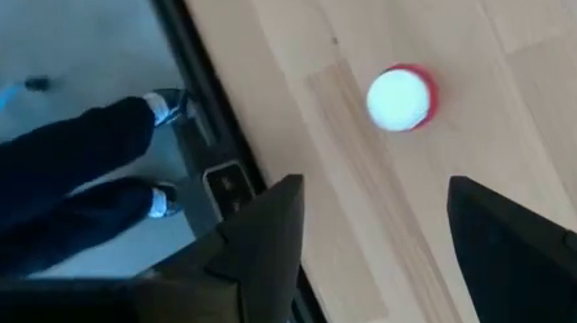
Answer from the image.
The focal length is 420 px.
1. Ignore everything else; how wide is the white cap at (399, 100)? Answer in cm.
2.7 cm
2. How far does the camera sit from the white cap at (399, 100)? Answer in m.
0.185 m
